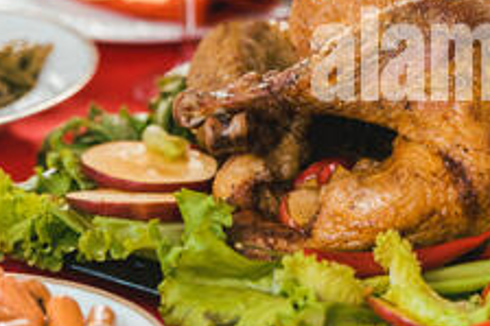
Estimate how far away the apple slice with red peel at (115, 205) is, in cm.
149.3
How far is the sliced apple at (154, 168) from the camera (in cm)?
152.9
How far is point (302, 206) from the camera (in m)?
1.492
